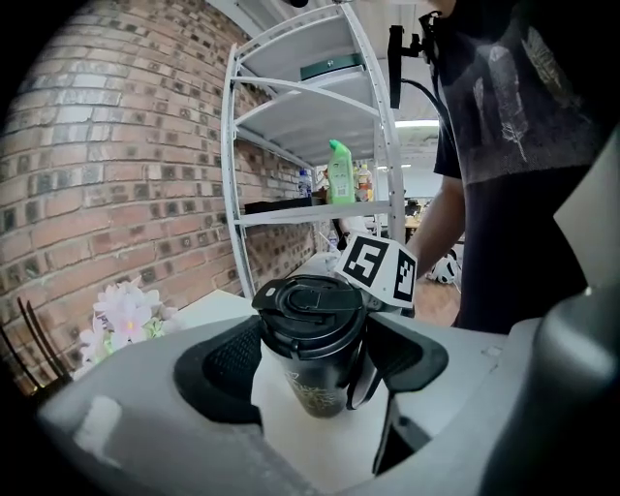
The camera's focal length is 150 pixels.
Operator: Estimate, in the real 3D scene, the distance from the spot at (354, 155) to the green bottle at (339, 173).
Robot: 71.9 cm
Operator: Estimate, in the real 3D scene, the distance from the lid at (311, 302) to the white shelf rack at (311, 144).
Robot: 94.8 cm
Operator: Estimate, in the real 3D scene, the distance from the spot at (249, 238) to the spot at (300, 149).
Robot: 66.5 cm
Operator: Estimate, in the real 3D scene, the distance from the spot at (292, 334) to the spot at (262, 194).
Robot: 78.5 cm
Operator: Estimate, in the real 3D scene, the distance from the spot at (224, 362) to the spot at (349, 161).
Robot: 53.8 cm
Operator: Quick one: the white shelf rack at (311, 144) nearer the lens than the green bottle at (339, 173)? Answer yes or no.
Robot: No
